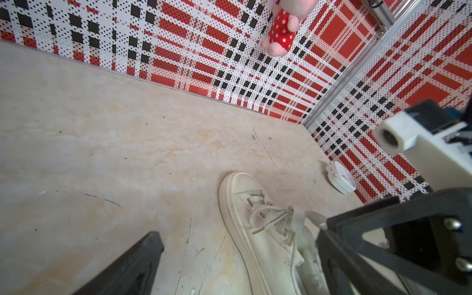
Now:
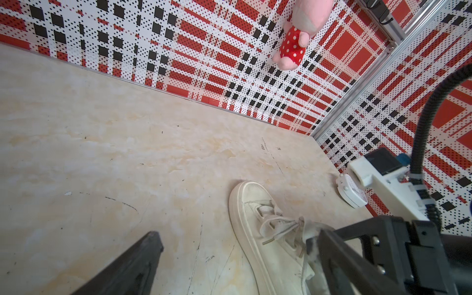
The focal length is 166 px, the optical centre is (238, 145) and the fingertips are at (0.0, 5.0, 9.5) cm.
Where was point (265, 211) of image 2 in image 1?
[255, 201]
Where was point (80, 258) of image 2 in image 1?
[58, 260]
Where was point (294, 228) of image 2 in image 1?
[283, 217]
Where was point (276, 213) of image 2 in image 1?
[266, 203]
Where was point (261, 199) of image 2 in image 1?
[251, 189]
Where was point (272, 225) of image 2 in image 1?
[262, 214]
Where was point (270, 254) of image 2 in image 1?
[260, 243]
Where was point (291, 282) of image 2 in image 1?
[281, 270]
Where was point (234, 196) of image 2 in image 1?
[224, 187]
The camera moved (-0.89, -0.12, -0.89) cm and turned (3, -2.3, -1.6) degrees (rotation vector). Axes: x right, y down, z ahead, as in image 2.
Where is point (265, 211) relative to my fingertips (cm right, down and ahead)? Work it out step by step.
Match in image 1: (255, 201)
Lens distortion: small
Without the rotation = (255, 201) rotated by (-3, 2.3, 1.6) degrees = (260, 212)
Disparity in x = 260 - 265 = -5 px, too small to triangulate
Depth: about 28.6 cm
Right of the camera: about 4.6 cm
Down from the camera: about 10.6 cm
From the fingertips = (right, down, depth) - fingertips = (4.6, 10.6, 28.6) - (0.0, 5.0, 9.5) = (4.6, 5.6, 19.1) cm
Would the fingertips close on that exact spot? no
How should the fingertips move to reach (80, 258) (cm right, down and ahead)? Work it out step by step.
Match in image 1: (58, 260)
Lens distortion: small
Without the rotation = (58, 260) rotated by (-3, 2.3, 1.6) degrees = (63, 263)
Disparity in x = 63 - 80 = -17 px
Pixels from centre = 63 - 238 = -175 px
Depth = (focal length * move right - pixels from centre * move ahead) / disparity = (166 * (-0.89) - (-175) * (-0.89)) / (-17) = (-147.74 - 155.75) / (-17) = -303.49 / (-17) = 17.9 cm
Right of the camera: about -17.2 cm
Down from the camera: about 11.5 cm
From the fingertips = (right, down, depth) - fingertips = (-17.2, 11.5, 17.9) - (0.0, 5.0, 9.5) = (-17.2, 6.5, 8.4) cm
Would the fingertips close on that exact spot? no
